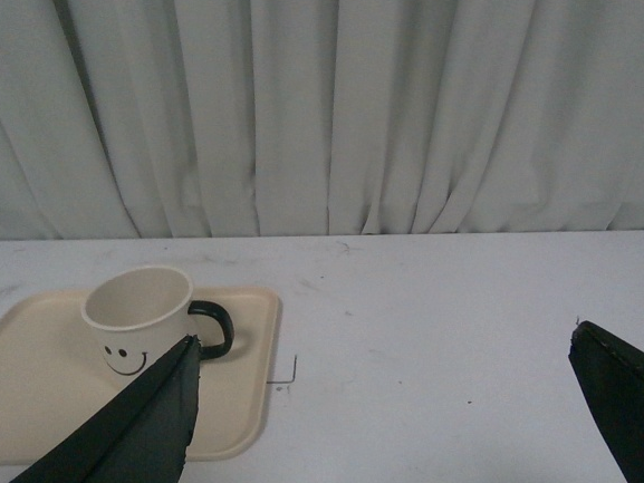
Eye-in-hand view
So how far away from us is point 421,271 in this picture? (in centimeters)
about 58.1cm
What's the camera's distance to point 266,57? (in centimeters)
about 49.0cm
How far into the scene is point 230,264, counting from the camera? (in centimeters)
about 60.2cm
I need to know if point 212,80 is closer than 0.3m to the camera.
no
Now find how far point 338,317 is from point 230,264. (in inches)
about 7.1in
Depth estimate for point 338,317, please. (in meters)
about 0.506m
